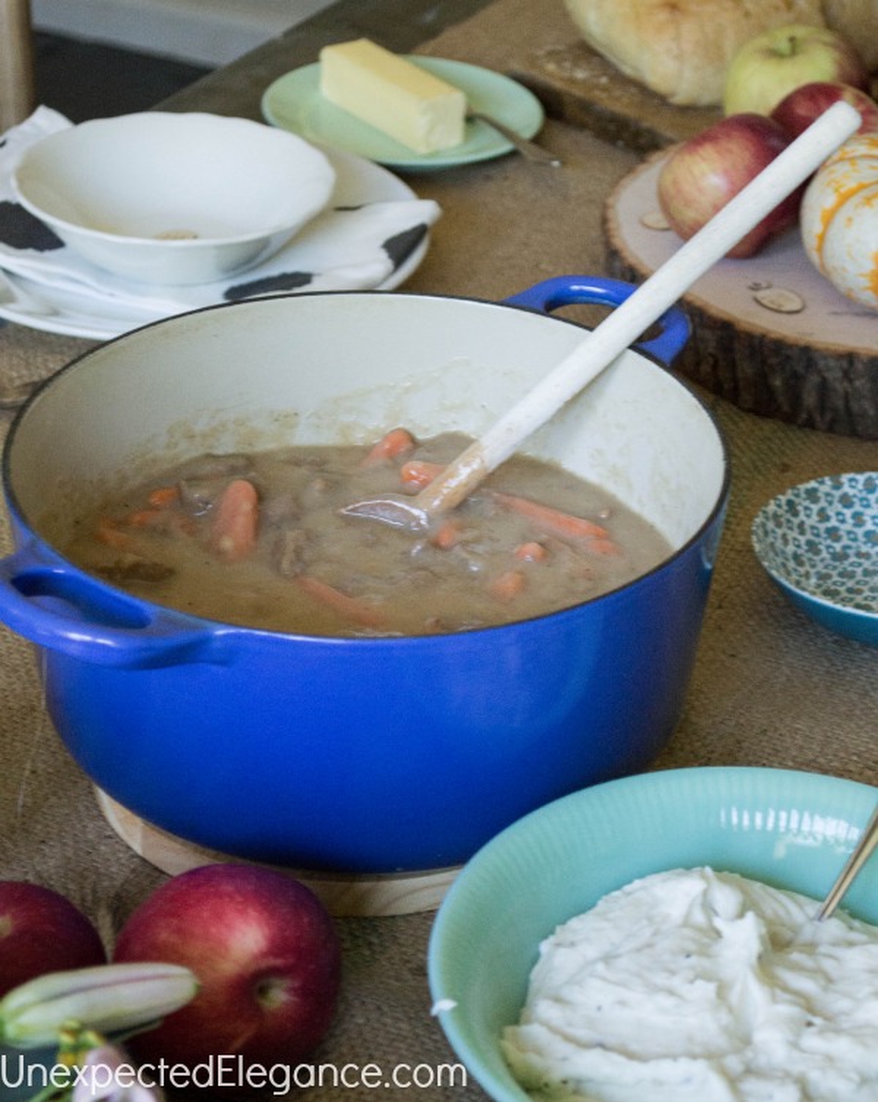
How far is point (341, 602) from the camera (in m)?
1.17
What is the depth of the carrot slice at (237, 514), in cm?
121.0
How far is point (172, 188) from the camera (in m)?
1.44
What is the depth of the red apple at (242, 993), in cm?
95.8
